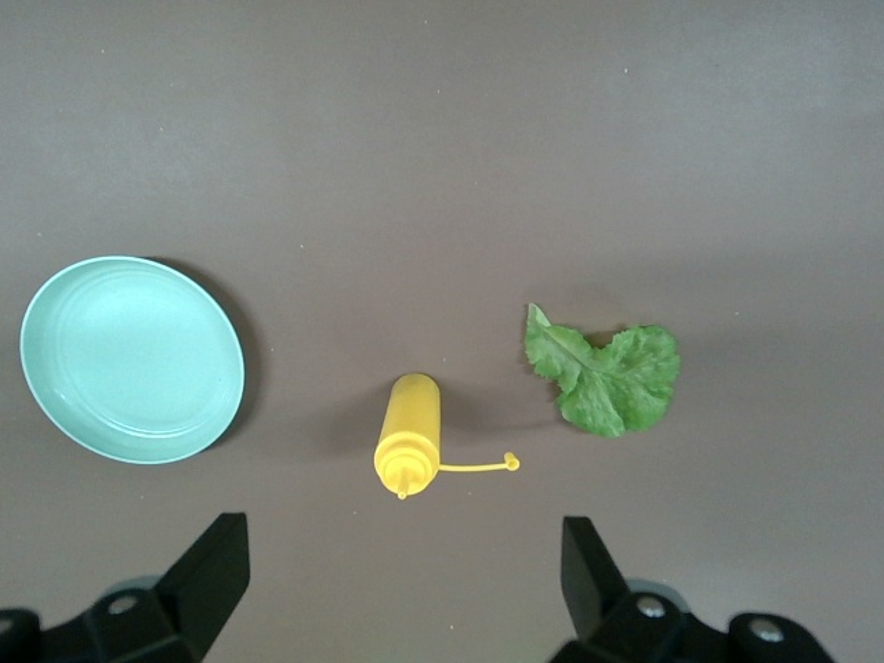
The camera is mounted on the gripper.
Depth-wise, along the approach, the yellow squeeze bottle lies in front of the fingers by 0.21 metres.
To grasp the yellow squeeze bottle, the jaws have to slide left.
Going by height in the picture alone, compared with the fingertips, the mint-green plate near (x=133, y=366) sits higher.
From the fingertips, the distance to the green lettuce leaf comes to 0.39 metres.
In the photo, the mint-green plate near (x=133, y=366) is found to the left of the gripper.
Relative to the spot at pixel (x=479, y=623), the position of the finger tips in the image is higher.
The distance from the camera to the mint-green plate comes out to 0.50 metres.
